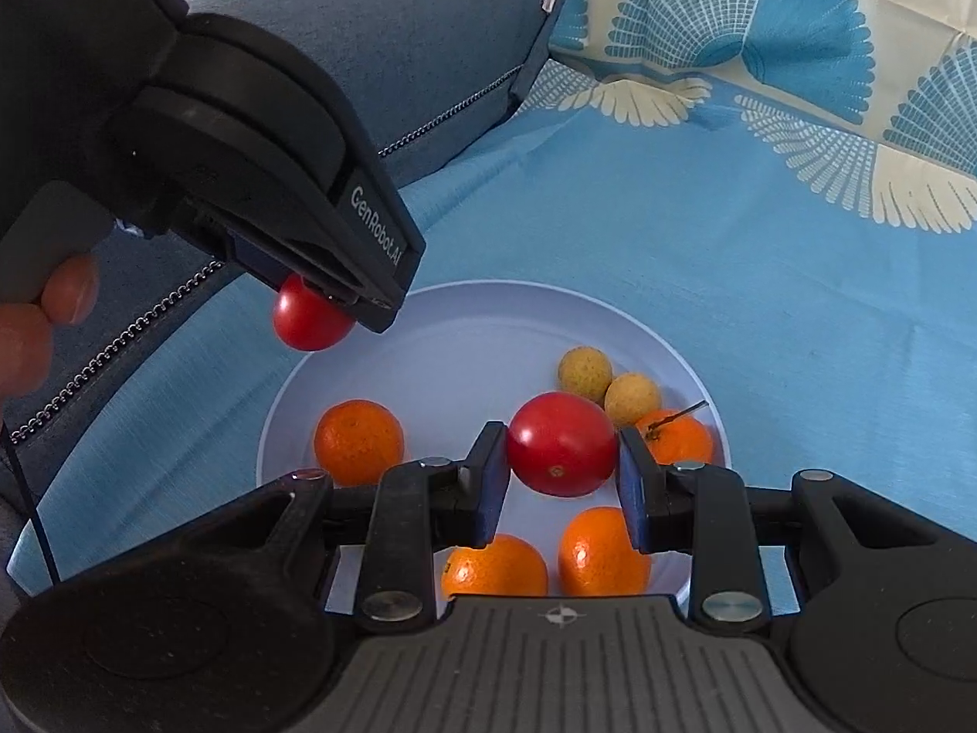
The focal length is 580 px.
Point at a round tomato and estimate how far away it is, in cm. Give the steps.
Location: (559, 442)
Opposite edges: (562, 392), (562, 496)
Size in pixels = 496 − 392 = 104 px
True size ≈ 2.4 cm
Depth = focal length × true size ÷ size in pixels = 580 × 2.4 ÷ 104 = 13.4 cm
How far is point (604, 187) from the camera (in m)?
0.42
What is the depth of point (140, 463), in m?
0.21
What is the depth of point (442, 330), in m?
0.29
